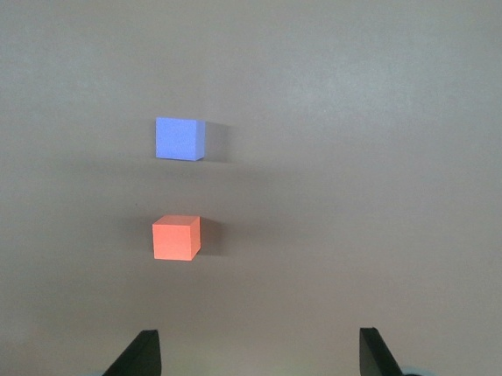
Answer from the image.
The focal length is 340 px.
A caption banner slides in from one edge of the photo. From which edge, top or bottom, must it come to cover the orange block near (x=176, y=233) before the blue block near (x=180, y=137)?
1. bottom 2. top
Answer: 1.
Were the orange block near (x=176, y=233) moved across to the gripper's other side, would it appear right of the gripper in the image?
1. no 2. yes
Answer: 2.
